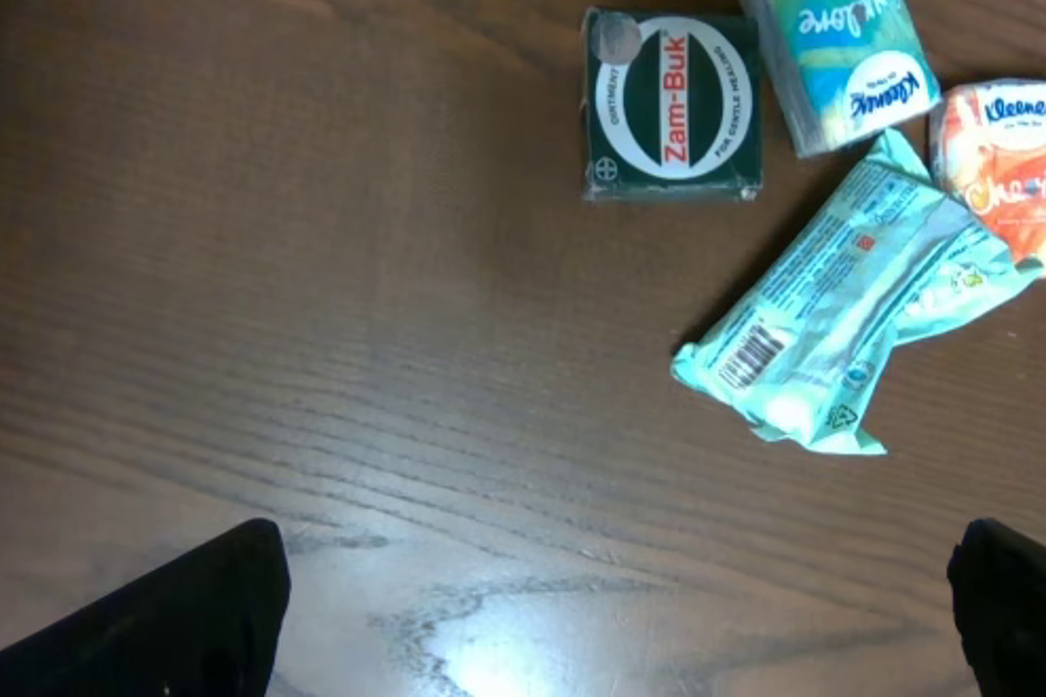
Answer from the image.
How far should the jaws open to grab the small box near (675, 64), in cm? Just the number.
6.2
what's the real distance the barcode near (763, 347) to the small box near (675, 64)
Answer in cm. Just the number.
10.4
